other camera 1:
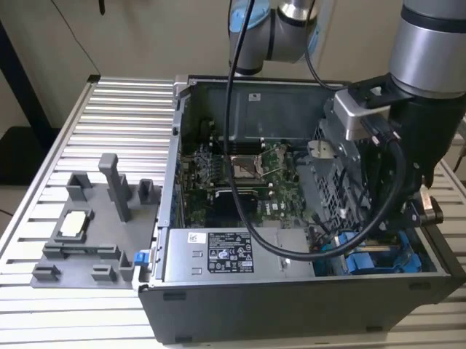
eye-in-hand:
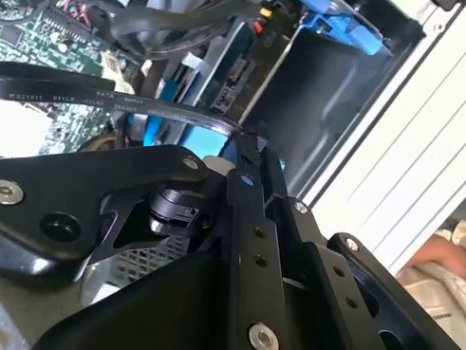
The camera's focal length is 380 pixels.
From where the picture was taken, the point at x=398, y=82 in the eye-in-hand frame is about 0.17 meters away.
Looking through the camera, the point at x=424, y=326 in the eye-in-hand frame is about 0.09 meters away.
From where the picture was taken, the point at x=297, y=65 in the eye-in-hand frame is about 0.26 meters away.
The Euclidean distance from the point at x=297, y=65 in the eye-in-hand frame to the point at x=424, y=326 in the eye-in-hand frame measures 0.21 meters.
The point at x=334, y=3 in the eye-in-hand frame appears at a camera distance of 0.16 meters.
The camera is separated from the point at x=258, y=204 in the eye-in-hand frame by 0.11 meters.
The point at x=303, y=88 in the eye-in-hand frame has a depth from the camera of 0.24 meters.
